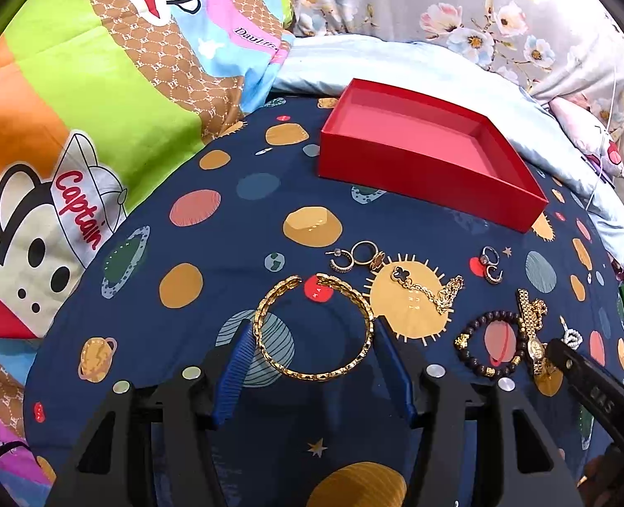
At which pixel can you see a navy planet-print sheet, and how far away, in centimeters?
(212, 243), 18.6 centimeters

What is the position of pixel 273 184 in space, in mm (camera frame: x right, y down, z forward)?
(-36, -64, 232)

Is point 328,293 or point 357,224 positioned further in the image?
point 357,224

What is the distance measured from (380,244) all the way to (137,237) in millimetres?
207

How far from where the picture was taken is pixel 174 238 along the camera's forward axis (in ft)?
0.617

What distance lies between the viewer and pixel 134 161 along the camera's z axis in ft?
0.644

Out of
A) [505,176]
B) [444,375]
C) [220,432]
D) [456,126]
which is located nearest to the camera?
[444,375]

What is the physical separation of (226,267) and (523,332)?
0.236 m

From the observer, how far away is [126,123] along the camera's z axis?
178 mm

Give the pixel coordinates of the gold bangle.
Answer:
[313,330]

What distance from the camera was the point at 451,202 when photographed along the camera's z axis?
0.215 metres

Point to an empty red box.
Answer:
(431, 151)

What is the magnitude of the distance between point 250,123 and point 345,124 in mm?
132

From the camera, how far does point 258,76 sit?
0.348 m

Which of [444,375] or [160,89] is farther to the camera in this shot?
[160,89]

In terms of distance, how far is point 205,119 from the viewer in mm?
277

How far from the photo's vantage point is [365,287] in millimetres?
170

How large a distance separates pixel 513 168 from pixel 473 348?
0.248 m

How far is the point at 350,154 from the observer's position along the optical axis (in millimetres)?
209

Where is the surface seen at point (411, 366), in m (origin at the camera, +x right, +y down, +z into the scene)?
(0.032, 0.037, 0.073)
